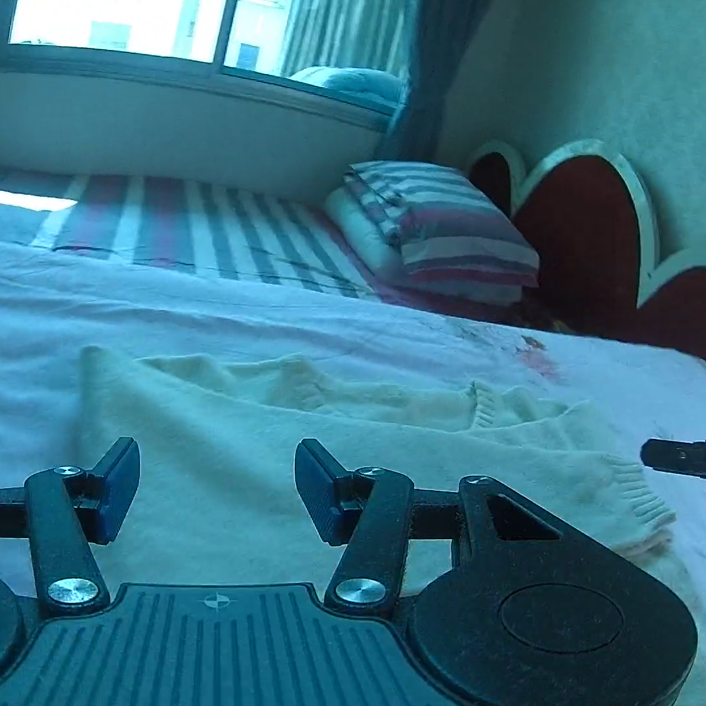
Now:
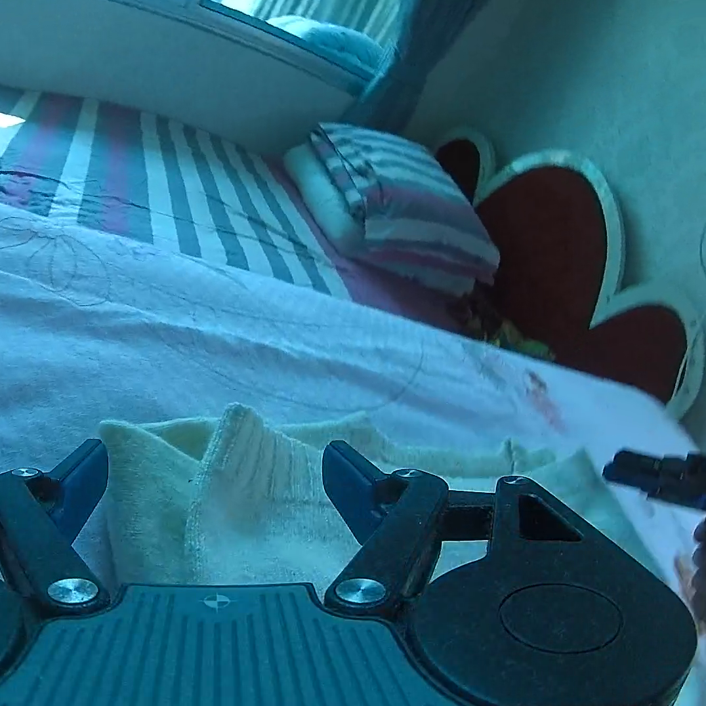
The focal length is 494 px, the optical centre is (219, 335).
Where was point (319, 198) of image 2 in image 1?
[359, 234]
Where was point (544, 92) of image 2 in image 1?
[555, 87]
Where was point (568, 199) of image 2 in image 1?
[595, 186]
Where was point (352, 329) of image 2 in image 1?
[318, 307]
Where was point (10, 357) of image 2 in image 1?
[31, 330]
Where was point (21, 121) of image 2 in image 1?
[73, 203]
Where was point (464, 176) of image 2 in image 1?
[495, 188]
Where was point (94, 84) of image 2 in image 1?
[136, 162]
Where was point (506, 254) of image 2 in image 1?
[546, 254]
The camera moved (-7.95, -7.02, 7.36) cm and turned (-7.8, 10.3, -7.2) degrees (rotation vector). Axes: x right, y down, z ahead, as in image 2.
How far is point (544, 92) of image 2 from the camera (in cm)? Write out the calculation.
Match in image 1: (555, 87)
Lens distortion: too large to triangulate
Estimated depth ~ 140.6 cm
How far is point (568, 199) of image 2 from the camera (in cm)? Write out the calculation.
Match in image 1: (595, 186)
Lens distortion: too large to triangulate
Estimated depth ~ 124.4 cm
